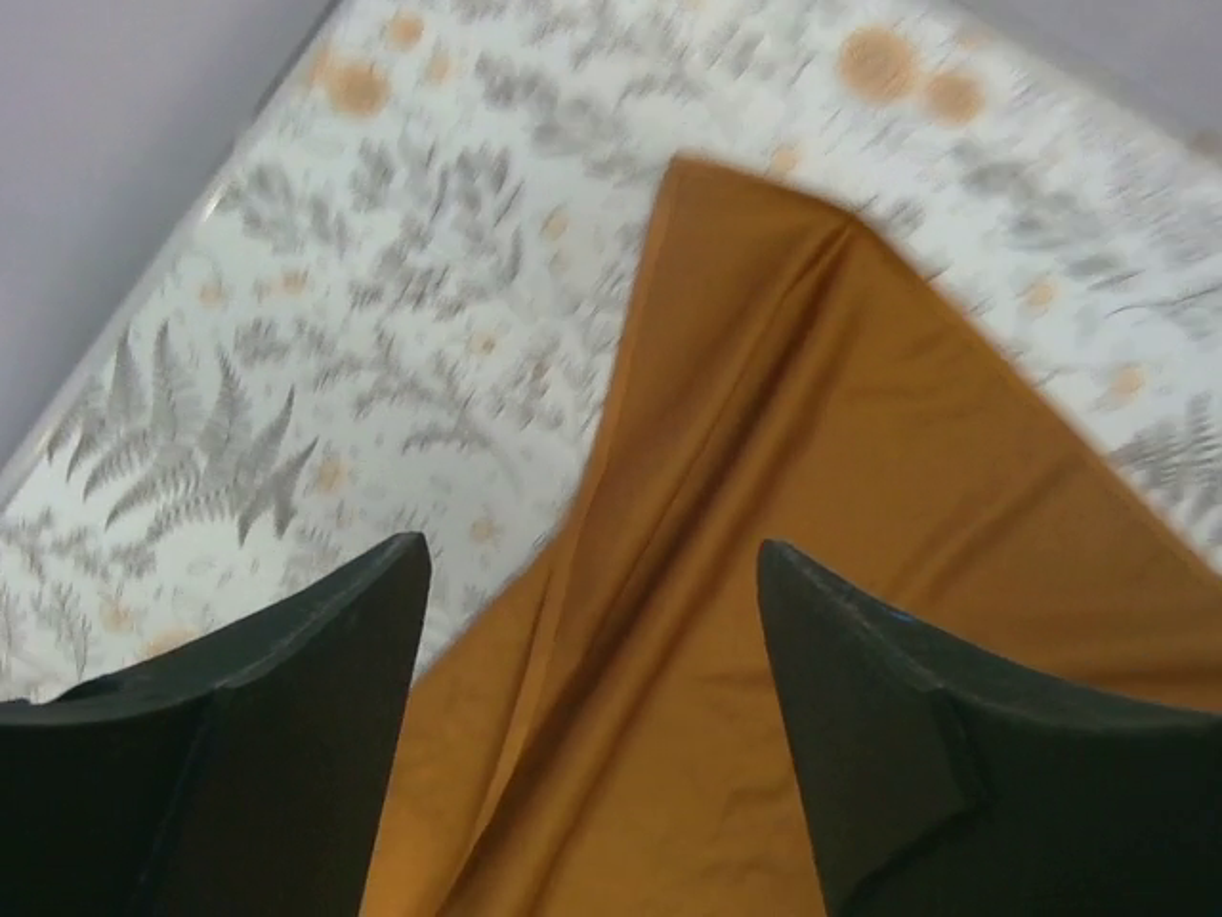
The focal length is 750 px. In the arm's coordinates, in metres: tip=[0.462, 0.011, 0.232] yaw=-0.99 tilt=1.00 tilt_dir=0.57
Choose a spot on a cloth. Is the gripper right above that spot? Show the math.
Cloth: at (592, 768)
Going straight down, the gripper lands at: (590, 558)
Offset right in the picture ≈ 0.002 m
Offset up in the picture ≈ -0.096 m
Picture right, in the arm's axes = (cos(yaw), sin(yaw)) = (cos(-0.99), sin(-0.99)) = (0.549, -0.836)
Picture up, in the arm's axes = (-sin(yaw), cos(yaw)) = (0.836, 0.549)
Move = offset right × picture right + offset up × picture up = 0.002 × (0.549, -0.836) + (-0.096) × (0.836, 0.549) = (-0.079, -0.054) m
Target = tip + move = (0.462, 0.011) + (-0.079, -0.054) = (0.383, -0.043) m
Distance to move = √((-0.079)² + (-0.054)²) = 0.096 m
Lined up (within 0.02 m)? 0.096 ≥ 0.02, so no
